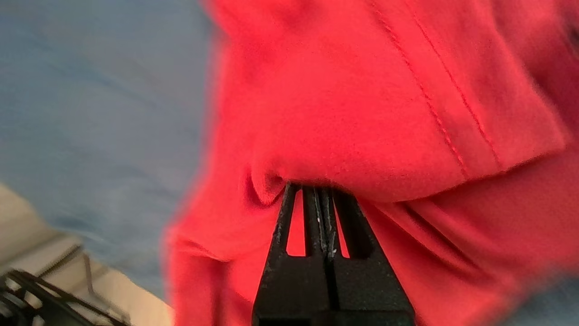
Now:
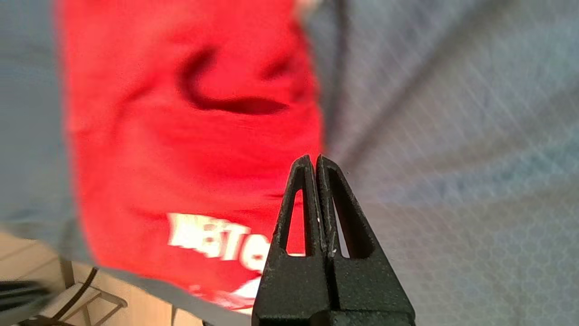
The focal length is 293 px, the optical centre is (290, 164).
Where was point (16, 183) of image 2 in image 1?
[75, 194]
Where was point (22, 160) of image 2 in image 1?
[87, 175]
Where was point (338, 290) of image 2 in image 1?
on the gripper
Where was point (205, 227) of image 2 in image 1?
out of view
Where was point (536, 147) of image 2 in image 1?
out of view
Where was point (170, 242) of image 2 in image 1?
out of view
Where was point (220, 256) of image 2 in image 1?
out of view
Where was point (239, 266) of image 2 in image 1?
out of view
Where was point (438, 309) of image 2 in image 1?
out of view
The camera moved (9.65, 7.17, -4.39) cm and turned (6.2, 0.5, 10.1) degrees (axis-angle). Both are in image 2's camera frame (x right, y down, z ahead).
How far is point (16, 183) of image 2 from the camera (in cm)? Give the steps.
Match in image 1: (75, 194)
Lens distortion: small
Without the rotation = (75, 194) rotated by (-6.2, -0.5, -10.1) degrees = (77, 266)
Parallax in y = 266 - 183 = 83 px
Pixels from centre = 266 - 164 = 102 px
Depth = (focal length * move down - pixels from centre * move ahead) / parallax = (293 * 7.17 - 102 * (-4.39)) / 83 = (2100.81 - (-447.78)) / 83 = 2548.59 / 83 = 30.7 cm
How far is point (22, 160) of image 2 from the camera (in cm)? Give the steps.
Match in image 1: (87, 175)
Lens distortion: small
Without the rotation = (87, 175) rotated by (-6.2, -0.5, -10.1) degrees = (88, 244)
Parallax in y = 244 - 160 = 84 px
Pixels from centre = 244 - 164 = 80 px
Depth = (focal length * move down - pixels from centre * move ahead) / parallax = (293 * 7.17 - 80 * (-4.39)) / 84 = (2100.81 - (-351.2)) / 84 = 2452.01 / 84 = 29.2 cm
